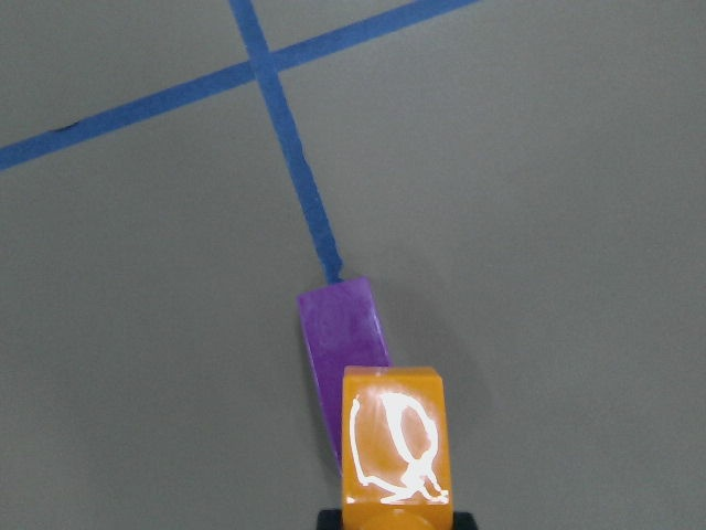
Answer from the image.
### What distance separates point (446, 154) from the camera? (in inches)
9.2 inches

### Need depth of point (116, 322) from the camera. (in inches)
9.2 inches

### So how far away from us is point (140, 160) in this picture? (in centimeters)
23.6 centimeters

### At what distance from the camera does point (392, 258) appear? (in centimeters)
23.3 centimeters

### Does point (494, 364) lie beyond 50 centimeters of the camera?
Nope

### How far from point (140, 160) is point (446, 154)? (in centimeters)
14.1 centimeters

